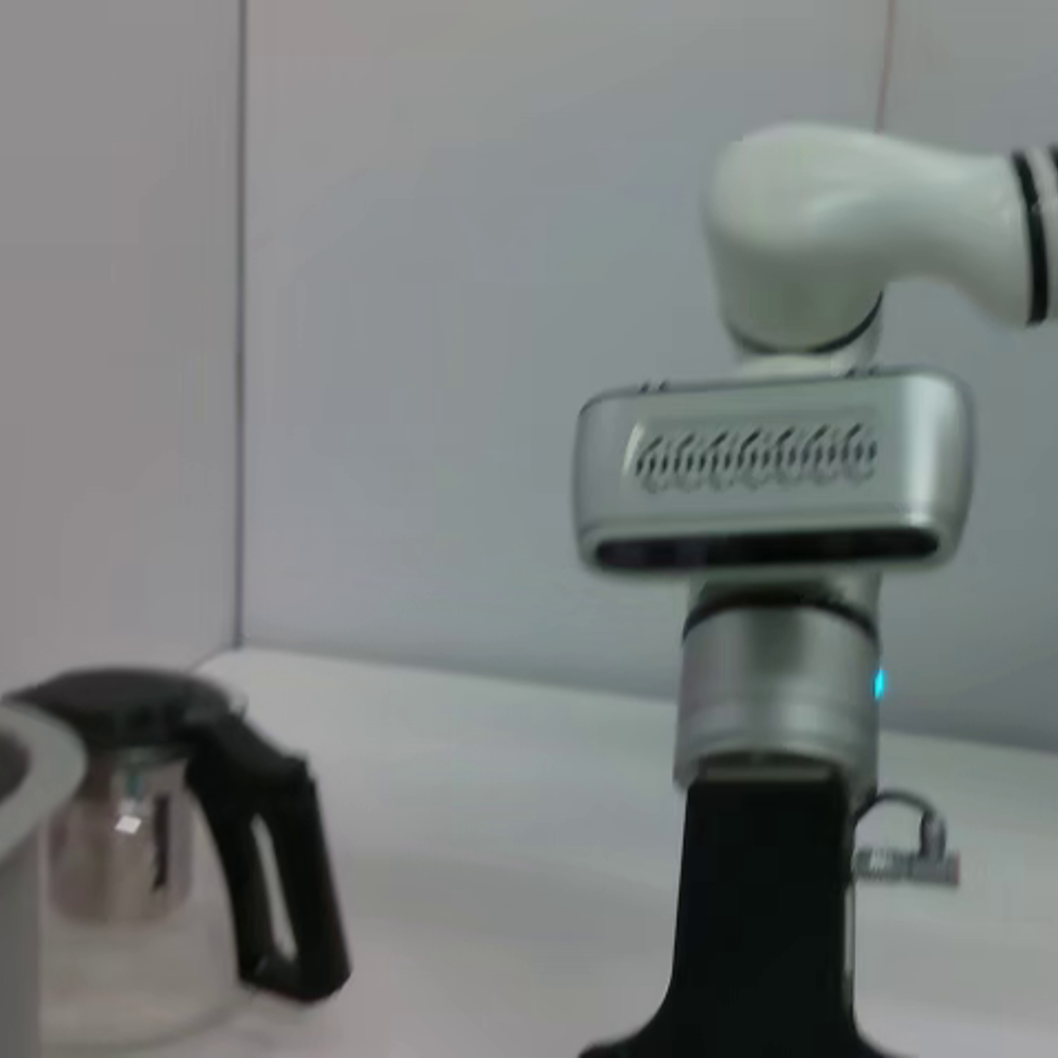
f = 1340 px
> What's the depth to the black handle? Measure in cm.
46.1 centimeters
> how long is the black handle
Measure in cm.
10.5 centimeters
